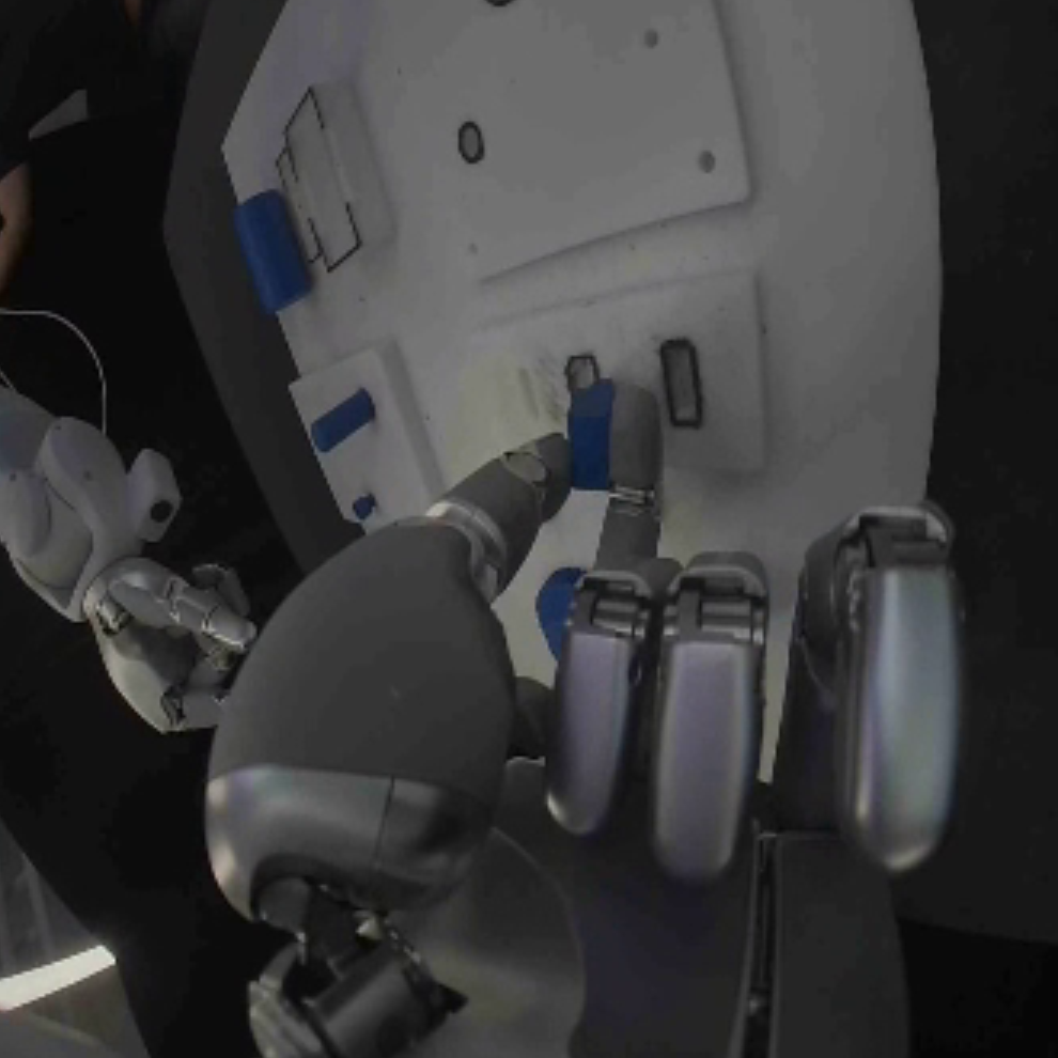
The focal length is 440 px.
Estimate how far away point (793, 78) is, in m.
0.08
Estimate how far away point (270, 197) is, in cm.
22.1
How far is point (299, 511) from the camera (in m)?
0.53
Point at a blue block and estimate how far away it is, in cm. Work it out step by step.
Location: (264, 226)
Endpoints: (255, 198), (287, 302)
Apparent size = sqrt((287 - 255)**2 + (302 - 198)**2) = 109 px
Real size ~ 6.0 cm
Distance from the camera = focal length * real size / apparent size = 440 * 6.0 / 109 = 24.2 cm
